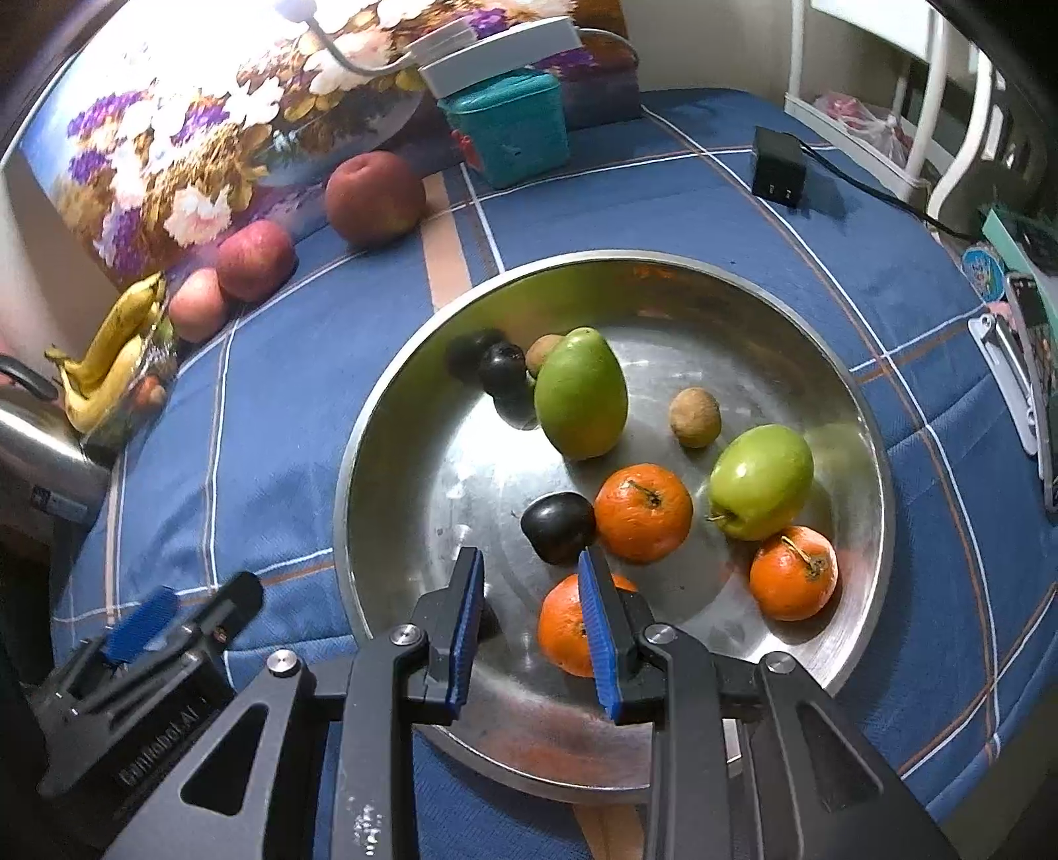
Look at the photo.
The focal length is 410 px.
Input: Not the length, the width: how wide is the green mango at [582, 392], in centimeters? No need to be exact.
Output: 4 centimeters.
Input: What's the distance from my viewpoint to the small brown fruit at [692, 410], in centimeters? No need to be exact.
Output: 16 centimeters.
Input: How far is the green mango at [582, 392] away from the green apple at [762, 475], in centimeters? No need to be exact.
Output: 7 centimeters.
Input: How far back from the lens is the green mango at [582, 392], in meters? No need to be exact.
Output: 0.14 meters.
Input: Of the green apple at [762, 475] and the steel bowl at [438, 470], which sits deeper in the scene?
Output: The steel bowl.
